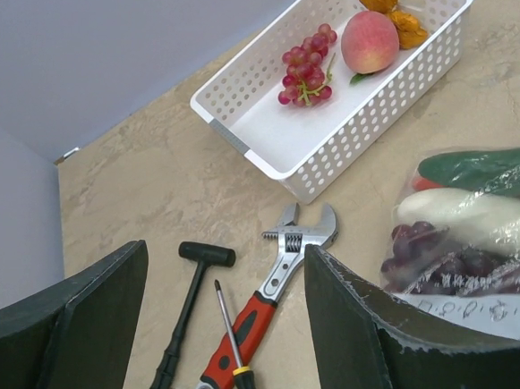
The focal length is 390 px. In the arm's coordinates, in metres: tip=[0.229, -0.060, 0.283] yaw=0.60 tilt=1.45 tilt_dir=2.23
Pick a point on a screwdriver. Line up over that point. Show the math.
Screwdriver: pixel (231, 335)
Where the gripper would land: (362, 362)
Gap right in the image ≈ -0.125 m
Gap up in the image ≈ 0.030 m
Image right, in the arm's axes = (cos(yaw), sin(yaw)) = (cos(0.60), sin(0.60)) = (0.825, 0.565)
Image up, in the arm's axes = (-sin(yaw), cos(yaw)) = (-0.565, 0.825)
Move = gap right · image right + gap up · image up = -0.125 · (0.825, 0.565) + 0.030 · (-0.565, 0.825) = (-0.120, -0.046) m
Target = tip + move = (0.229, -0.060) + (-0.120, -0.046) = (0.109, -0.106) m
Distance to move = √((-0.120)² + (-0.046)²) = 0.129 m
Lined up already (within 0.02 m)? 0.129 ≥ 0.02, so no
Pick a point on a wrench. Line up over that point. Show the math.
Wrench: pixel (279, 274)
Where the gripper would land: (362, 362)
Gap right in the image ≈ -0.073 m
Gap up in the image ≈ 0.092 m
Image right, in the arm's axes = (cos(yaw), sin(yaw)) = (cos(0.60), sin(0.60)) = (0.825, 0.565)
Image up, in the arm's axes = (-sin(yaw), cos(yaw)) = (-0.565, 0.825)
Move = gap right · image right + gap up · image up = -0.073 · (0.825, 0.565) + 0.092 · (-0.565, 0.825) = (-0.112, 0.035) m
Target = tip + move = (0.229, -0.060) + (-0.112, 0.035) = (0.117, -0.025) m
Distance to move = √((-0.112)² + 0.035²) = 0.117 m
Lined up already (within 0.02 m)? 0.117 ≥ 0.02, so no
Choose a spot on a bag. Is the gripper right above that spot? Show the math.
Bag: pixel (504, 237)
Where the gripper would land: (362, 362)
Gap right in the image ≈ 0.132 m
Gap up in the image ≈ 0.071 m
Image right, in the arm's axes = (cos(yaw), sin(yaw)) = (cos(0.60), sin(0.60)) = (0.825, 0.565)
Image up, in the arm's axes = (-sin(yaw), cos(yaw)) = (-0.565, 0.825)
Move = gap right · image right + gap up · image up = 0.132 · (0.825, 0.565) + 0.071 · (-0.565, 0.825) = (0.069, 0.133) m
Target = tip + move = (0.229, -0.060) + (0.069, 0.133) = (0.298, 0.073) m
Distance to move = √(0.069² + 0.133²) = 0.150 m
Lined up (within 0.02 m)? 0.150 ≥ 0.02, so no
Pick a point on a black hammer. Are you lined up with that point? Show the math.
Black hammer: pixel (186, 314)
Where the gripper would land: (362, 362)
Gap right in the image ≈ -0.186 m
Gap up in the image ≈ 0.061 m
Image right, in the arm's axes = (cos(yaw), sin(yaw)) = (cos(0.60), sin(0.60)) = (0.825, 0.565)
Image up, in the arm's axes = (-sin(yaw), cos(yaw)) = (-0.565, 0.825)
Move = gap right · image right + gap up · image up = -0.186 · (0.825, 0.565) + 0.061 · (-0.565, 0.825) = (-0.188, -0.055) m
Target = tip + move = (0.229, -0.060) + (-0.188, -0.055) = (0.041, -0.115) m
Distance to move = √((-0.188)² + (-0.055)²) = 0.196 m
Lined up (within 0.02 m)? 0.196 ≥ 0.02, so no
